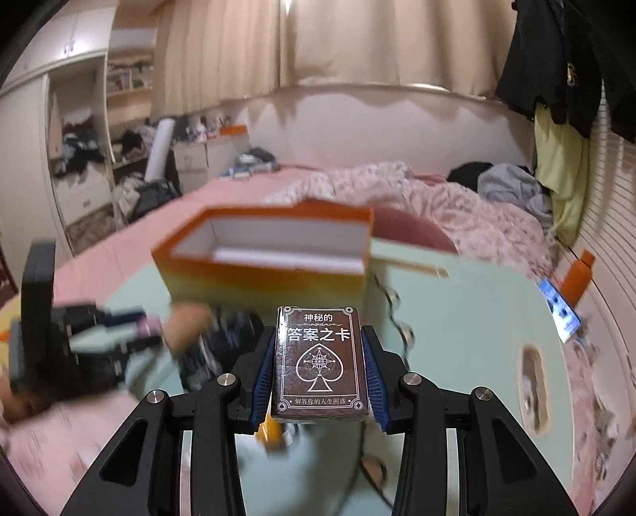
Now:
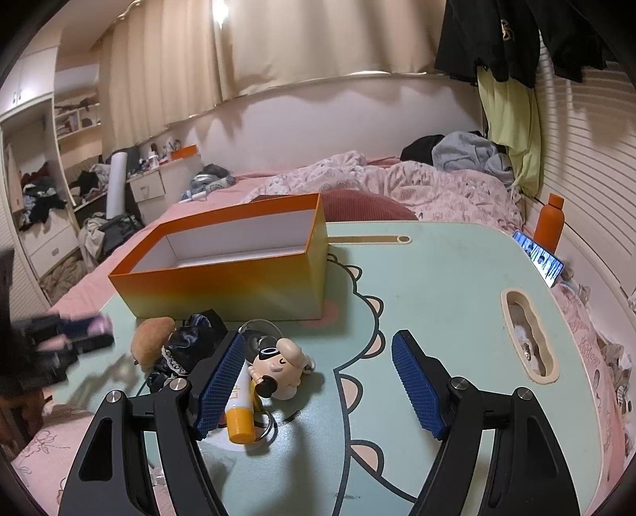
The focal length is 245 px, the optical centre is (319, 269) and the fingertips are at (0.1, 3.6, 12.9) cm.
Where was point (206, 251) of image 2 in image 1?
[248, 241]
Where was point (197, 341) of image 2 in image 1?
[238, 341]
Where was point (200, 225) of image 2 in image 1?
[247, 217]
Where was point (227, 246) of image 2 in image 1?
[271, 242]
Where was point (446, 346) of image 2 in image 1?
[459, 382]
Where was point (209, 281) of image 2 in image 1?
[252, 277]
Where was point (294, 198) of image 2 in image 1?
[346, 210]
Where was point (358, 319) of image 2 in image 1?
[389, 345]
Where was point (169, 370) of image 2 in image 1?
[205, 363]
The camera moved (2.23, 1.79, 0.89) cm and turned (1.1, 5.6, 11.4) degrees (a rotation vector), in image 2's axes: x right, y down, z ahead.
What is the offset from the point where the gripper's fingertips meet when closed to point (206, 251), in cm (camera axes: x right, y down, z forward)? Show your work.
In image 1: (248, 241)
Lens distortion: too large to triangulate
Depth by eye ≈ 32.4 cm
Right of the camera ≈ -16.1 cm
Down from the camera ≈ -2.6 cm
Offset = (right, down, depth) - fingertips = (-16.1, -2.6, 32.4) - (0.1, 3.6, 12.9) = (-16.2, -6.2, 19.5) cm
Between the fingers? no
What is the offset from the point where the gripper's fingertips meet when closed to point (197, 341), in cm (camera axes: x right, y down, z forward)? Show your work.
In image 1: (238, 341)
Lens distortion: too large to triangulate
Depth by eye ≈ 15.2 cm
Right of the camera ≈ -8.6 cm
Down from the camera ≈ 5.1 cm
Offset = (right, down, depth) - fingertips = (-8.6, 5.1, 15.2) - (0.1, 3.6, 12.9) = (-8.7, 1.5, 2.3) cm
Between the fingers? no
